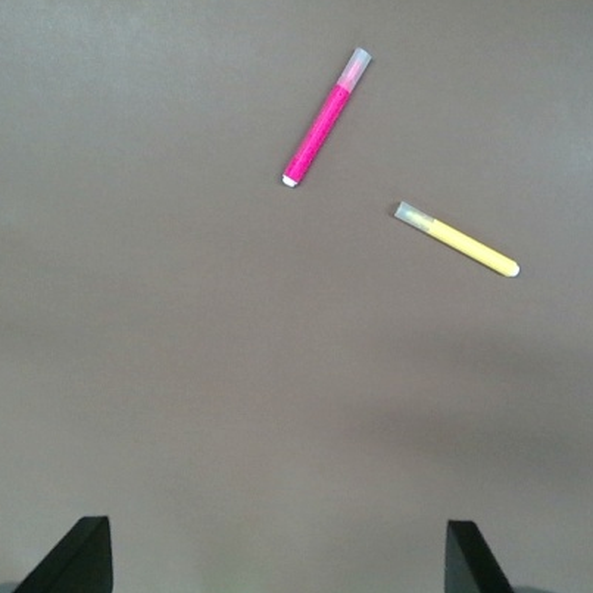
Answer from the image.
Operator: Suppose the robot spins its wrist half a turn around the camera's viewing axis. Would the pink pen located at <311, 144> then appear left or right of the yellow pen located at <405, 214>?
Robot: Right.
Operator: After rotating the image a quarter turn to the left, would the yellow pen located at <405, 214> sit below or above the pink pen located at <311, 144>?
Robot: Above.
